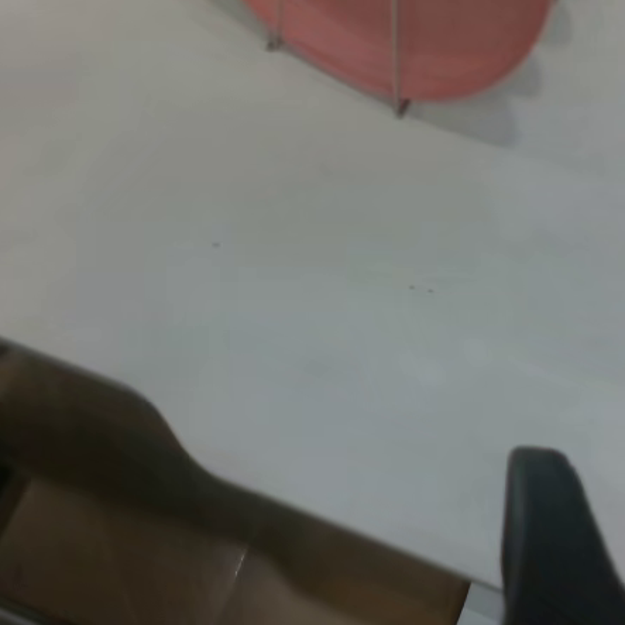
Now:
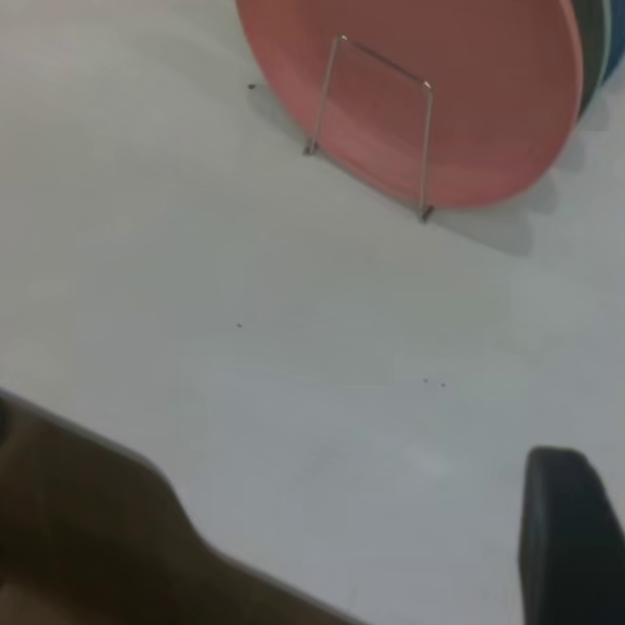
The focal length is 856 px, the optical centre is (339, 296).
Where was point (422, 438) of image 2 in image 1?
[411, 347]
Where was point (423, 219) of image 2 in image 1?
[400, 113]
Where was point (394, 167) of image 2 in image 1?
[365, 59]
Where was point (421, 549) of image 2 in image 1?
[416, 458]
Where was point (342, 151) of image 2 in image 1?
[308, 45]
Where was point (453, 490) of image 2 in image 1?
[445, 397]
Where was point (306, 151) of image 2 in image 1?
[269, 46]
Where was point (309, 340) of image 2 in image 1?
[289, 255]
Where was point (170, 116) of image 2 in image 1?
[120, 20]
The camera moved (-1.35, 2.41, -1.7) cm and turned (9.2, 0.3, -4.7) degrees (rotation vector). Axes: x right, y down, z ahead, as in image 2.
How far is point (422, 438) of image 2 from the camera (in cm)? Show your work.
In image 1: (411, 347)
Lens distortion: small
Without the rotation = (411, 347) rotated by (-9.2, -0.3, 4.7) degrees = (398, 493)
Parallax in y = 493 - 438 = 55 px
Pixels from centre = 493 - 296 = 197 px
Depth = (focal length * move down - pixels from centre * move ahead) / parallax = (856 * 2.41 - 197 * (-1.7)) / 55 = (2062.96 - (-334.9)) / 55 = 2397.86 / 55 = 43.6 cm
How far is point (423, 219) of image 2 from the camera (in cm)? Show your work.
In image 1: (400, 113)
Lens distortion: small
Without the rotation = (400, 113) rotated by (-9.2, -0.3, 4.7) degrees = (403, 258)
Parallax in y = 258 - 219 = 39 px
Pixels from centre = 258 - 296 = -38 px
Depth = (focal length * move down - pixels from centre * move ahead) / parallax = (856 * 2.41 - (-38) * (-1.7)) / 39 = (2062.96 - 64.6) / 39 = 1998.36 / 39 = 51.2 cm
